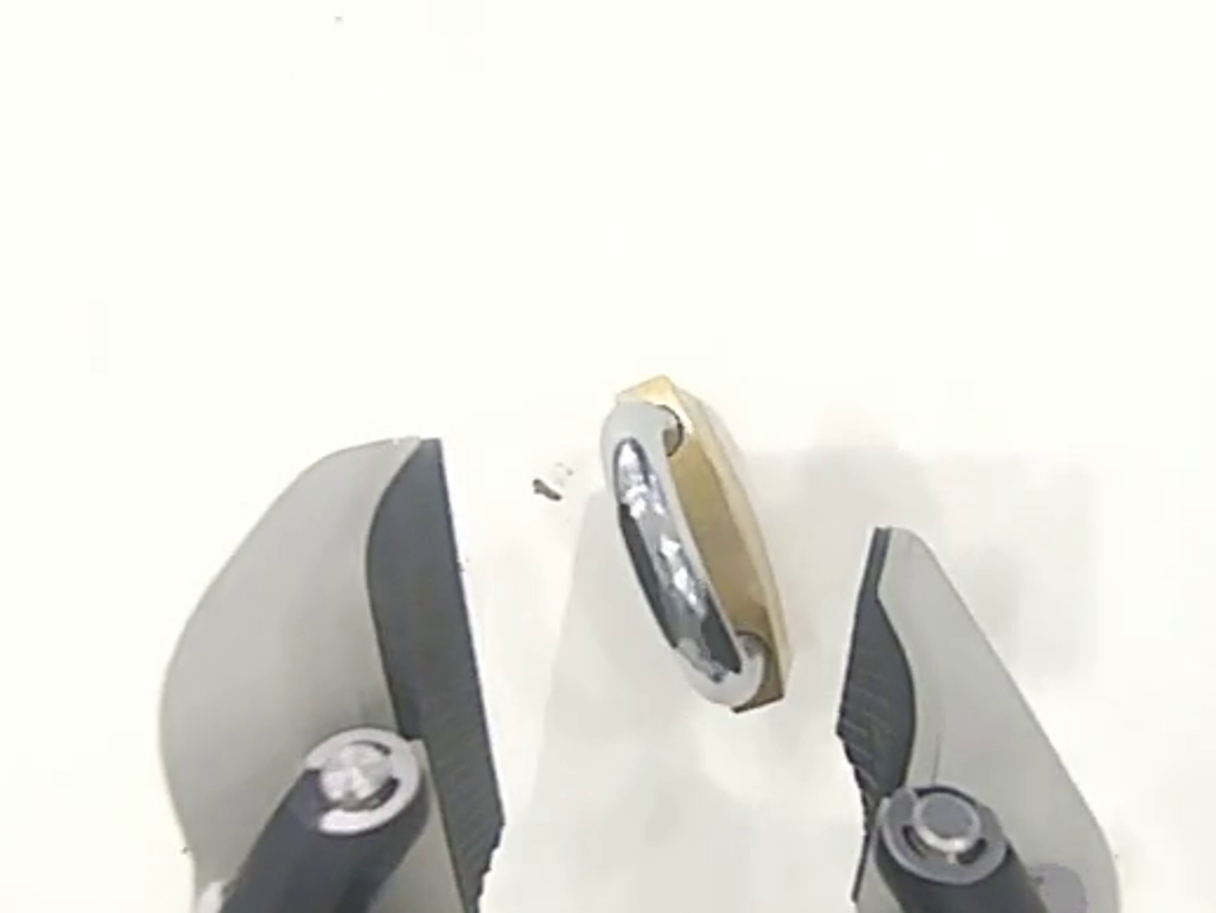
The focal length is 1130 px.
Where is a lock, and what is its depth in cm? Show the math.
Location: (735, 549)
Edge pixels: (641, 385), (749, 709)
Span in the image = √((749 - 641)² + (709 - 385)²) = 342 px
True span ≈ 4.6 cm
Depth = focal length × true span / span in the image = 1130 × 4.6 / 342 = 15.2 cm
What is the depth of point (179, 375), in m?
0.191
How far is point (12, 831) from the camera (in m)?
0.202
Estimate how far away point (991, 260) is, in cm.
17.1
